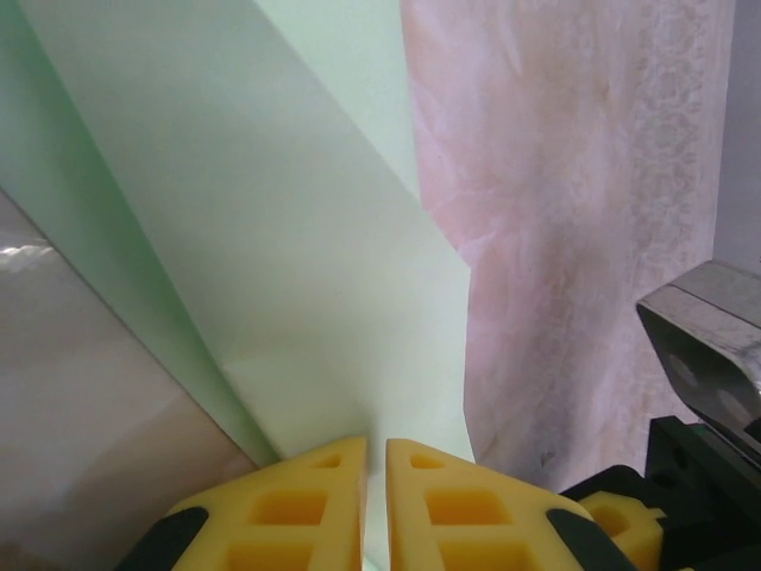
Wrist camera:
Do we move right or left to line up with the paper located at 321,286?
Answer: Pretty sure it's left.
Need the vertical delta between the gripper's pointing axis and the paper located at 321,286 in end-effector coordinates. Measure in cm.
Answer: Move 3.5 centimeters up.
Depth of the paper located at 321,286 from the viewer? Measure in cm.
Answer: About 8.5 centimeters.
